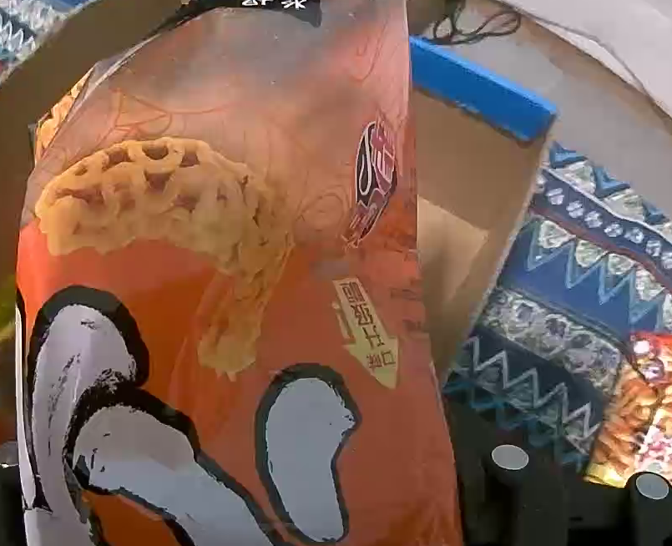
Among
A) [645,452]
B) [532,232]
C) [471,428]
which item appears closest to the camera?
[471,428]

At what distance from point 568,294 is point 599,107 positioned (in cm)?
66.3

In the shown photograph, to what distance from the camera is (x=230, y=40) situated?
0.221ft

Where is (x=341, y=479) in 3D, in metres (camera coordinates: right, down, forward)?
(0.001, 0.027, 0.064)

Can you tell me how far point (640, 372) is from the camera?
21.8 cm

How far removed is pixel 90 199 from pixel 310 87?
0.03m

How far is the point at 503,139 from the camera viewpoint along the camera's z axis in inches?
8.62

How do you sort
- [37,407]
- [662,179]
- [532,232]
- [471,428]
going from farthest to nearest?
[662,179] → [532,232] → [471,428] → [37,407]

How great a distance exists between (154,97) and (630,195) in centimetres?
30.5

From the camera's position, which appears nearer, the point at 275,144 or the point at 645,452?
the point at 275,144

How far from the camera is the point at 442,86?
0.709 ft

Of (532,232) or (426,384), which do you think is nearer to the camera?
(426,384)

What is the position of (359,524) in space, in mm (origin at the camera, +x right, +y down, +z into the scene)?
(4, 33, 62)

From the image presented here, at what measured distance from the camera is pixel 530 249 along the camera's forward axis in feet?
0.94

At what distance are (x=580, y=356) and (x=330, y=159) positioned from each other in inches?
9.11

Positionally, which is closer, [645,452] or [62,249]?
[62,249]

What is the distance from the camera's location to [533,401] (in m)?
0.25

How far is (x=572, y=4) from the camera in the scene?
0.70 meters

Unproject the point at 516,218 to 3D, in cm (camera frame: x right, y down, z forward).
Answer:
(6.4, -1.8, 17.5)

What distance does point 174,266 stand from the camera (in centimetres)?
6.2

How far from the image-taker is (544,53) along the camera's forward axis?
797 millimetres
